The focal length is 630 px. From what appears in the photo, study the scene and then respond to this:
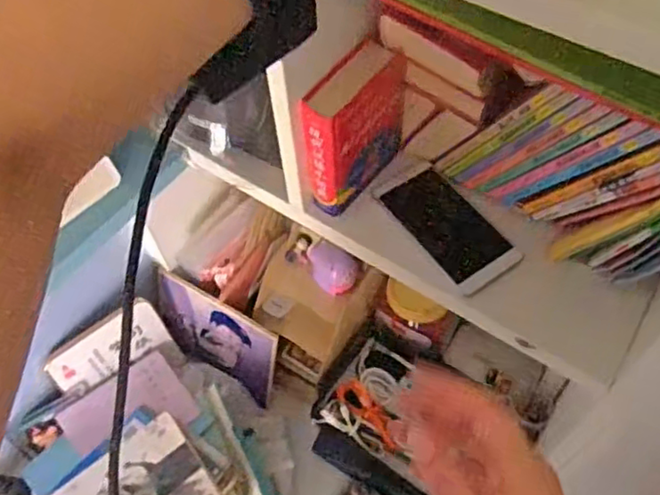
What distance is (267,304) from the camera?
1072 millimetres

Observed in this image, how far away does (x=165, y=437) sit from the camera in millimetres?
960

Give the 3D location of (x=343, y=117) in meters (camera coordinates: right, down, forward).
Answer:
(0.012, -0.111, 0.534)

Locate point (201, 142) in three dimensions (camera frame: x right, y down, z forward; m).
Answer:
(-0.132, -0.108, 0.648)

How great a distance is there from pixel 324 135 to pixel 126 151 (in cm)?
23.6

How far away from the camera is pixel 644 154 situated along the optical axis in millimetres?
465

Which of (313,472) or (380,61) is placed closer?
(380,61)

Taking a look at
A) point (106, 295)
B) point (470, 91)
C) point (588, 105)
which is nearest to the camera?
point (588, 105)

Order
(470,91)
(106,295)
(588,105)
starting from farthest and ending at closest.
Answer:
(106,295), (470,91), (588,105)

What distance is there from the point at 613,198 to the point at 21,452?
38.27 inches

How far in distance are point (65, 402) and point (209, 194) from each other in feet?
1.336

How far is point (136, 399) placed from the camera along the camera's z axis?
1.048 meters

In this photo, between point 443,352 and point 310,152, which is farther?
point 443,352

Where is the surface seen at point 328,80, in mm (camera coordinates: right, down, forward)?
(-2, -144, 536)

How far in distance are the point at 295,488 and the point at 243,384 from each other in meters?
0.194

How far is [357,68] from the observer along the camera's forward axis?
1.765 ft

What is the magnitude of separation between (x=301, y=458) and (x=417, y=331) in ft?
0.947

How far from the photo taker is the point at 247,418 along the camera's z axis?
1.104 metres

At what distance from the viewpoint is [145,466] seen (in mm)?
932

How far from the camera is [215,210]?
3.541 feet

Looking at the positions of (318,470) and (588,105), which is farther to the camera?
(318,470)

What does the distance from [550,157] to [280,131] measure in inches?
9.29

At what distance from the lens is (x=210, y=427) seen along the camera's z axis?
100.8 centimetres
